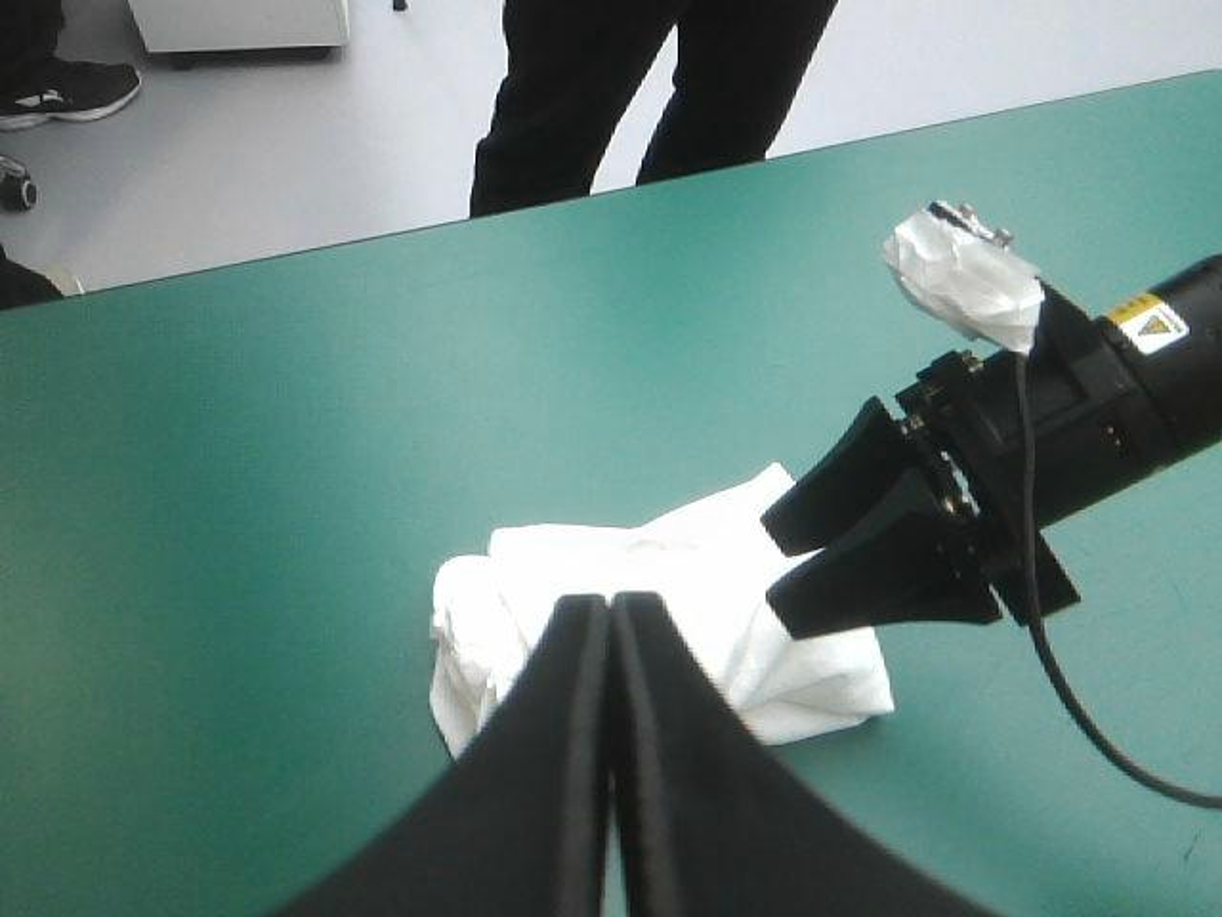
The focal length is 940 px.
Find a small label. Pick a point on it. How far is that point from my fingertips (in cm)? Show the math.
Where the fingertips would meet: at (615, 659), depth ≈ 12.0 cm
Small label: at (1148, 319), depth ≈ 30.9 cm
Ahead = object depth − fingertip depth = 30.9 − 12.0 = 18.9 cm
Right of the fingertips ≈ 17.5 cm
Down from the fingertips ≈ -6.1 cm
Straight-line distance = √(ahead² + right² + down²) = √(18.9² + 17.5² + (-6.1)²) = 26.5 cm
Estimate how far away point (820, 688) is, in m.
0.504
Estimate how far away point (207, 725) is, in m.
0.486
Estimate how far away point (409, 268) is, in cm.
65.3
